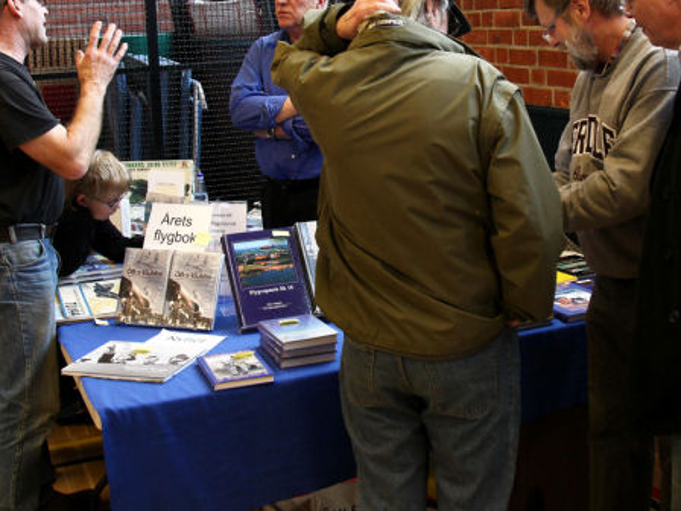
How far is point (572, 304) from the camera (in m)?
2.860
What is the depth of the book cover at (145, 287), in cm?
287.9
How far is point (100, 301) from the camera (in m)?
3.117
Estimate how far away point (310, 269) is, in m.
2.893
